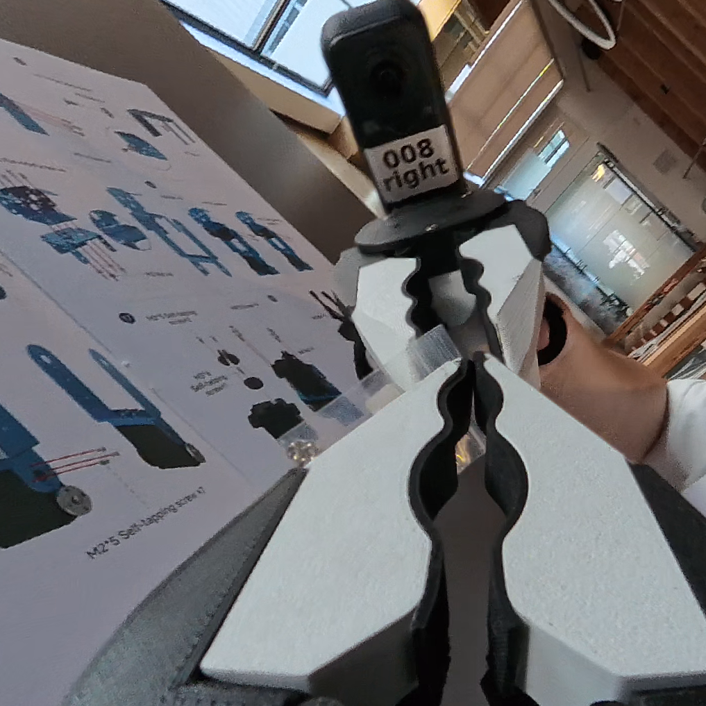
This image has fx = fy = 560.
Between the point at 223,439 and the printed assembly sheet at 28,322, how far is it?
2.5 in
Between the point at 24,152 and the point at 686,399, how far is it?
16.1 in
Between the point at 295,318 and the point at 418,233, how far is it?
3.7 in
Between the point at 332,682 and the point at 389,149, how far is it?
9.7 in
